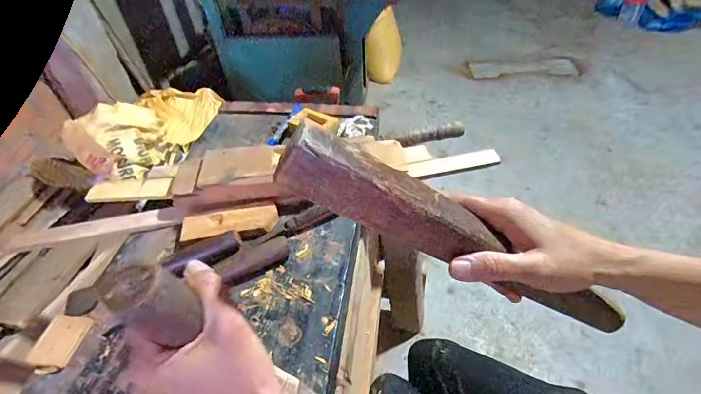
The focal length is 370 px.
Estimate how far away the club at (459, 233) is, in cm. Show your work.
Edges: (283, 154), (623, 314)
Physical size ≈ 29.5 cm
Size in pixels = √((623 − 283)² + (314 − 154)²) = 376 px
Distance from the camera = focal length × physical size ÷ size in pixels = 370 × 29.5 ÷ 376 = 29.0 cm
